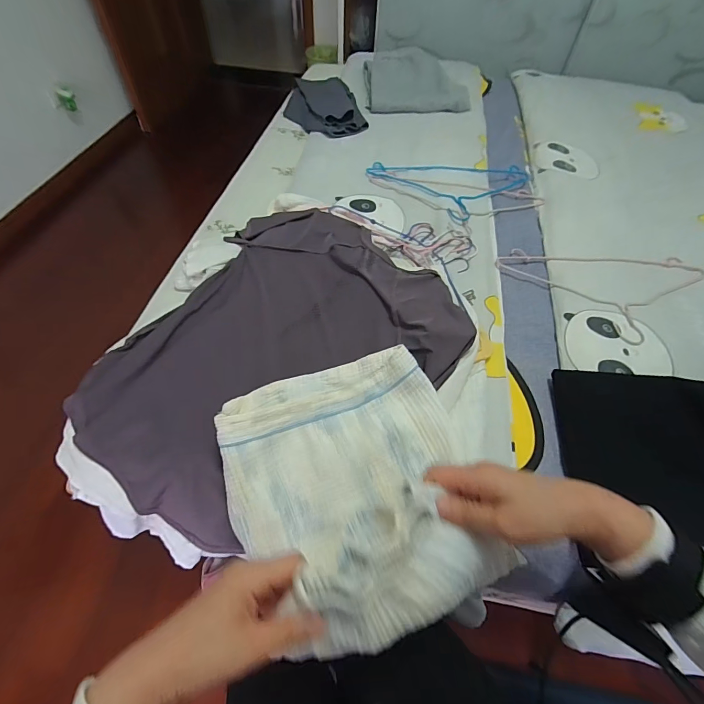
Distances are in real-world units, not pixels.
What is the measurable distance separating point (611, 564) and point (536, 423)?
26.9 centimetres

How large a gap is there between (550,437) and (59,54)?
8.081 feet

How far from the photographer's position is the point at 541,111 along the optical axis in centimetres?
102.9

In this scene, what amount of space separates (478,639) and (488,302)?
0.779m

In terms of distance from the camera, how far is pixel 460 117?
37.55 inches

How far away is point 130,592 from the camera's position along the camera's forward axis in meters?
0.983

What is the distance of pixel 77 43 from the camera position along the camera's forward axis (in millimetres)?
1708

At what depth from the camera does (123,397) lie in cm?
53.4

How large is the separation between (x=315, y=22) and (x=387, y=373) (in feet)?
8.212

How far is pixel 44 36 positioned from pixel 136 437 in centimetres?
211.5

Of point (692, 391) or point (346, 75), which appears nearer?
point (692, 391)

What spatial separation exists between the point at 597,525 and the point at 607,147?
0.997m

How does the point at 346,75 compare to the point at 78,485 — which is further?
the point at 346,75

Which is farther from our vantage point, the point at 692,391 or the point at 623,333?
the point at 623,333

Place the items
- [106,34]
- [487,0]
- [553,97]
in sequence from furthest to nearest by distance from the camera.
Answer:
[106,34] → [487,0] → [553,97]

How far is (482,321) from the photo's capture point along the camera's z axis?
613 mm

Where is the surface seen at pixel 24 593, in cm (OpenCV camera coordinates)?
(-85.5, 63.0, 96.4)

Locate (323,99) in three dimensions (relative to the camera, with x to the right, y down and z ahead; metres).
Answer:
(-0.078, -0.698, 1.020)

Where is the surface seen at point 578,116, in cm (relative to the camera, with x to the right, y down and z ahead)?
(61.9, -64.6, 101.0)

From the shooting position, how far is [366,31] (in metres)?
1.653

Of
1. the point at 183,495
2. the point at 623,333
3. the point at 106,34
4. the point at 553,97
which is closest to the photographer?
the point at 183,495

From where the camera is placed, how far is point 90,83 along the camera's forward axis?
182.4 centimetres

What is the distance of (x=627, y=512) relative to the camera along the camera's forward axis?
275mm
